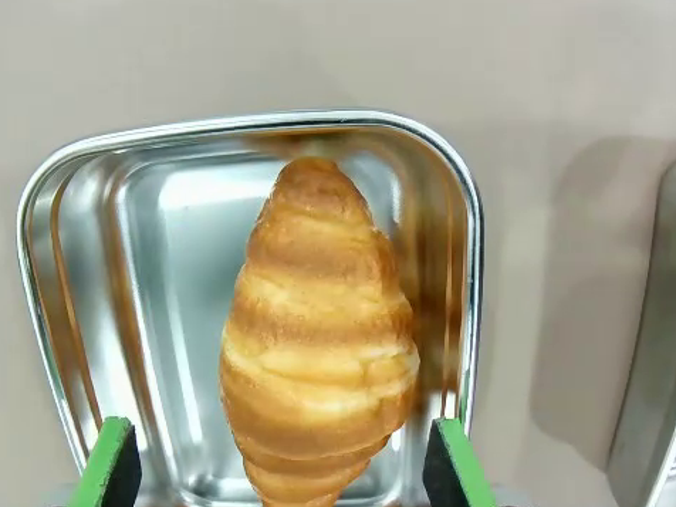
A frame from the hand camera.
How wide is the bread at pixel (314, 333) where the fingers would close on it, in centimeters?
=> Roughly 6.6 cm
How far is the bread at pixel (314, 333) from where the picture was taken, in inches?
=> Roughly 5.9 in
